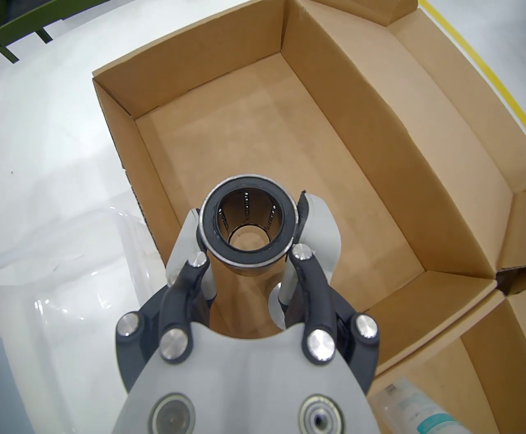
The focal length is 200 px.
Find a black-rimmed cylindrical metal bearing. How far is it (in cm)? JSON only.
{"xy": [248, 255], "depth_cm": 9.8}
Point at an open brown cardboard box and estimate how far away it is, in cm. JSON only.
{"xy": [255, 135], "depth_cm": 21.9}
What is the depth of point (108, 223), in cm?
21.0
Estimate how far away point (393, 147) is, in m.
0.16
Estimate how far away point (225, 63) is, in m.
0.22
